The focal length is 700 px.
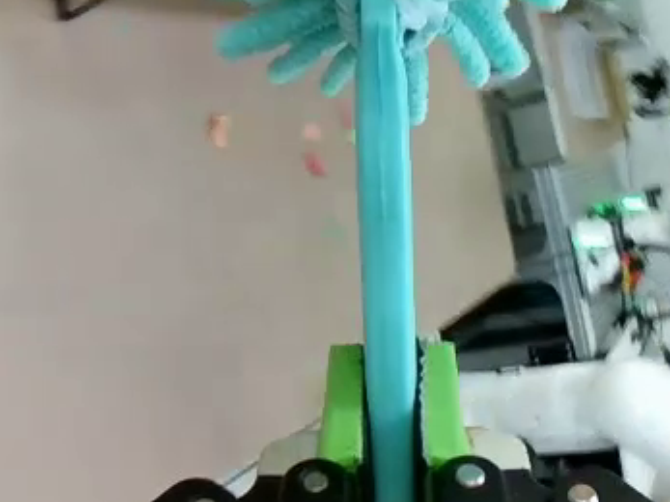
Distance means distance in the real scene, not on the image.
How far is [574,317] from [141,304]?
178.2 cm

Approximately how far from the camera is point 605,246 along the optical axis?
2028mm

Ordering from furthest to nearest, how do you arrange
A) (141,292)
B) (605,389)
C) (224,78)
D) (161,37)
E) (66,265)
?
(605,389), (224,78), (161,37), (141,292), (66,265)

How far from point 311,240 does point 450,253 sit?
31.3 cm

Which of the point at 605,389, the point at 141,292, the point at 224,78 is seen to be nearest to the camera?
the point at 141,292

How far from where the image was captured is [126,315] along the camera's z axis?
1.639ft

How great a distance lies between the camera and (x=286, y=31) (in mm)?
143

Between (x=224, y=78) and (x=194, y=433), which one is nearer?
(x=194, y=433)

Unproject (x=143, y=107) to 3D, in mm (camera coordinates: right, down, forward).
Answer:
(-153, -113, 537)

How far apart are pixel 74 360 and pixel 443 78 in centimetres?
73.9

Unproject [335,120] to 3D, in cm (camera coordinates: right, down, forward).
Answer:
(0.0, -14.3, 76.3)

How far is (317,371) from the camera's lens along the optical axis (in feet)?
2.216

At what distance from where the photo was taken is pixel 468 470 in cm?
10.4

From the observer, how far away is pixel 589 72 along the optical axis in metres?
2.192

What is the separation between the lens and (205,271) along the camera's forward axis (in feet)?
1.884

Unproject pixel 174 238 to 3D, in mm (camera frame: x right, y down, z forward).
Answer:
(-128, -9, 551)

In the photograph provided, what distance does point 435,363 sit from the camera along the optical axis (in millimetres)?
136

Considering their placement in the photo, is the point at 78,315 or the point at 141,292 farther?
the point at 141,292

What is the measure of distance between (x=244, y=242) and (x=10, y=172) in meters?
0.233

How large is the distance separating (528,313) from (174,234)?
226.1 centimetres

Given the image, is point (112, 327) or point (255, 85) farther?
point (255, 85)

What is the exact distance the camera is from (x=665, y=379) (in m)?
0.852

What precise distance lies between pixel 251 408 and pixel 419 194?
418mm
